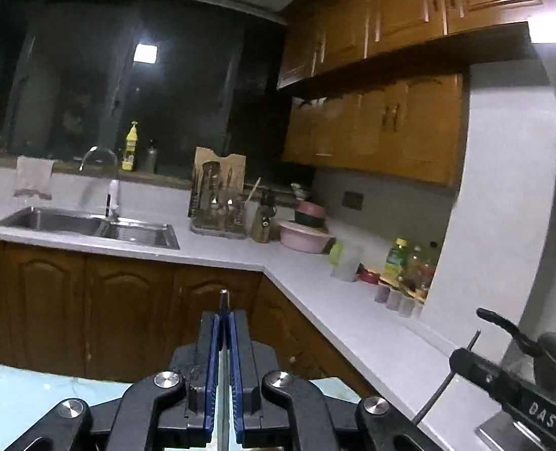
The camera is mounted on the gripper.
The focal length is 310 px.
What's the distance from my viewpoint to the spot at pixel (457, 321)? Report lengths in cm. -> approx. 78.6 cm
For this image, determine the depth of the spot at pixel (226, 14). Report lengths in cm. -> approx. 169.3 cm
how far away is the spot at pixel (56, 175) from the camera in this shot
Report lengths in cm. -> approx. 134.7 cm
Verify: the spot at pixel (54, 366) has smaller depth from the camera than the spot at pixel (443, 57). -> no
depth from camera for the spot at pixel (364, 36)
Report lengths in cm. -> approx. 107.1 cm
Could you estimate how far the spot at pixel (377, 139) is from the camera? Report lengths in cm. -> approx. 116.0 cm
